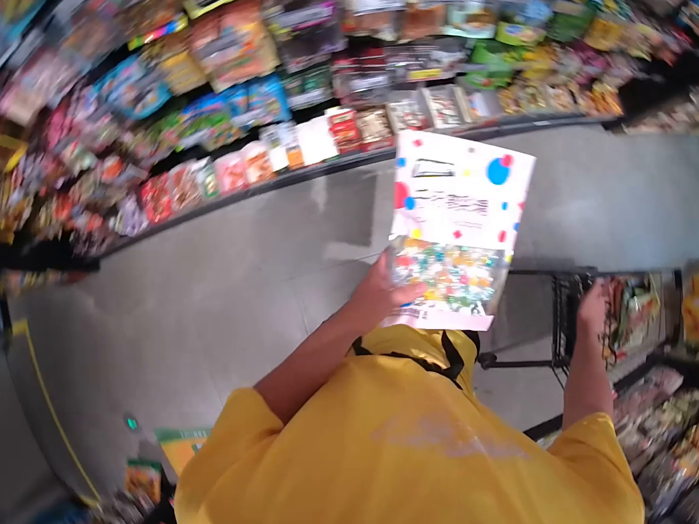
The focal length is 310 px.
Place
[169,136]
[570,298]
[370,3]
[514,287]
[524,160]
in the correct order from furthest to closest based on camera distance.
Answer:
[514,287], [169,136], [570,298], [370,3], [524,160]

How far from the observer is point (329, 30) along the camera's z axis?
24.30 inches

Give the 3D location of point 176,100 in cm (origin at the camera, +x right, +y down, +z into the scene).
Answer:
(-61.9, -55.7, 86.0)

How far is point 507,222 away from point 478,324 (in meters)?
0.148

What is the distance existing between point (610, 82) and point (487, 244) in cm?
141.1

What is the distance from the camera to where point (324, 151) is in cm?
122.9

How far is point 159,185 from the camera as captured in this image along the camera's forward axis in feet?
4.032

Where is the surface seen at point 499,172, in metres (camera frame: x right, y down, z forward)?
(0.182, -0.109, 0.336)

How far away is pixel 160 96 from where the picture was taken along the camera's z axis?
68.3cm

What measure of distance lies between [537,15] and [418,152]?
793 mm

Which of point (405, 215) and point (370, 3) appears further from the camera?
point (370, 3)

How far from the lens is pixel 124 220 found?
1.260 metres

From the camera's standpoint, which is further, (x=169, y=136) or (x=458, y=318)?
(x=169, y=136)

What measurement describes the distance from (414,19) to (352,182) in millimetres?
844

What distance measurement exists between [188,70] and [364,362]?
0.802 m

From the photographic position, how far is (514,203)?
13.50 inches

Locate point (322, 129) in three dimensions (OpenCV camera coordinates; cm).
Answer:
(-11.8, -54.1, 119.0)

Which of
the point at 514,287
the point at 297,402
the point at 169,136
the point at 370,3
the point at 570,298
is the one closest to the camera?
the point at 297,402

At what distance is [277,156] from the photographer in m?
1.246

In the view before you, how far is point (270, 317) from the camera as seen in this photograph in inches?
57.76

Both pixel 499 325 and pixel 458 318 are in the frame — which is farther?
pixel 499 325

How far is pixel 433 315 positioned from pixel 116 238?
66.58 inches

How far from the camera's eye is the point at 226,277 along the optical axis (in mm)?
1454
